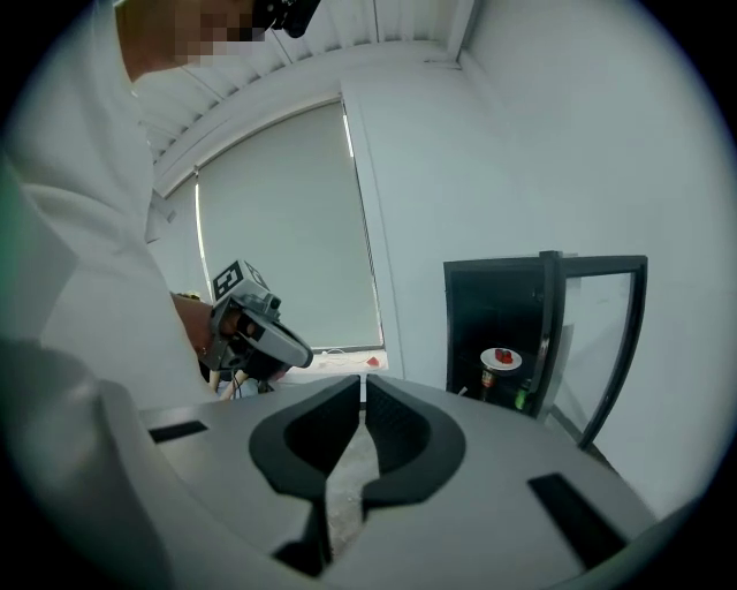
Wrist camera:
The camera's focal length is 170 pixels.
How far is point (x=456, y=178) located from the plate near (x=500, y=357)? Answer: 38.4 in.
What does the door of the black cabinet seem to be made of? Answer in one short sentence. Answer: It seems to be a clear panel, like glass or plastic, in a dark frame.
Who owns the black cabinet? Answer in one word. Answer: Unknown
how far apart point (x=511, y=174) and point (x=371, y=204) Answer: 36.4 in.
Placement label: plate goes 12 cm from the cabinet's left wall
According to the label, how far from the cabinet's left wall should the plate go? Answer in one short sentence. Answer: The label says the plate should go 12 cm from the left wall.
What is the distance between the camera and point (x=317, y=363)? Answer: 51.6 in.
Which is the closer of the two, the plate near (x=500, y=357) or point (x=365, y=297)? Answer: The plate near (x=500, y=357).
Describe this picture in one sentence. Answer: A fisheye view past dark gripper jaws shows a white-walled room with a large window covering, a person's white-sleeved arm near another gripper device, and an open black cabinet holding a white plate with red items on it.
